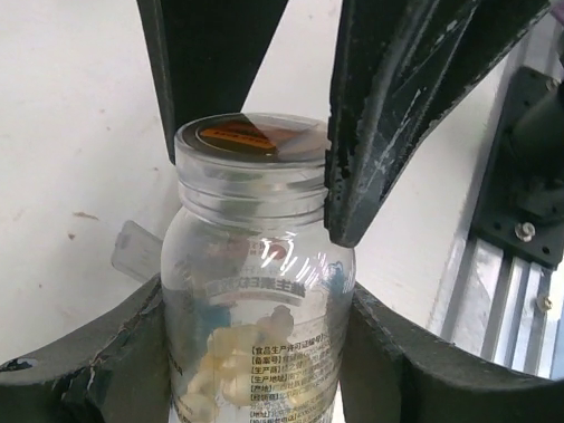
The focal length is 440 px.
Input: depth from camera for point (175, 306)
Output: 10.3 centimetres
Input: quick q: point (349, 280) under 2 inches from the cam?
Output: No
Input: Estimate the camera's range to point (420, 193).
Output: 34.0 centimetres
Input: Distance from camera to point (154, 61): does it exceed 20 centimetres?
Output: No
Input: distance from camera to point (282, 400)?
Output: 10.4 centimetres
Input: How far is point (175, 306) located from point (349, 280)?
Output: 4.2 centimetres
